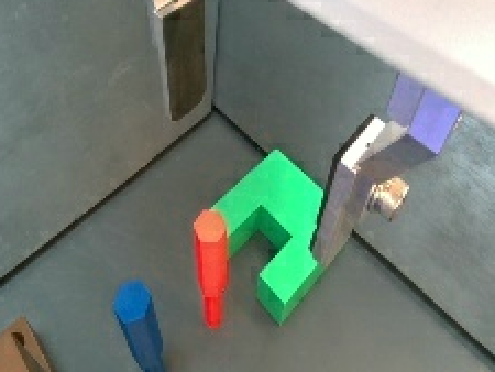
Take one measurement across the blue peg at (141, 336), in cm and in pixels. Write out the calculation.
Actual size ≈ 2.1 cm
Edges: (128, 341), (160, 331)
Size in the image = √((160 - 128)² + (341 - 331)²) = 34 px
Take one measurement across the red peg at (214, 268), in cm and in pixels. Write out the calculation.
Actual size ≈ 2.2 cm
Edges: (196, 268), (227, 268)
Size in the image = 227 - 196 = 31 px
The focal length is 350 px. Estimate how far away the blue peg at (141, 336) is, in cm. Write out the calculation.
Distance = focal length · actual size / size in the image = 350 · 2.1 / 34 = 21.6 cm
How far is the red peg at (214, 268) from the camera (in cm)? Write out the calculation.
Distance = focal length · actual size / size in the image = 350 · 2.2 / 31 = 24.8 cm
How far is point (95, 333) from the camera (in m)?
0.301
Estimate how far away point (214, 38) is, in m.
0.428
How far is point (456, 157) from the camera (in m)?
0.302
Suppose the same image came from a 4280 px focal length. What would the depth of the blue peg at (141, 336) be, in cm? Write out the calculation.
Distance = focal length · actual size / size in the image = 4280 · 2.1 / 34 = 264.4 cm
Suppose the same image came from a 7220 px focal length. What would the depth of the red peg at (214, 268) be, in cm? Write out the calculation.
Distance = focal length · actual size / size in the image = 7220 · 2.2 / 31 = 512.4 cm
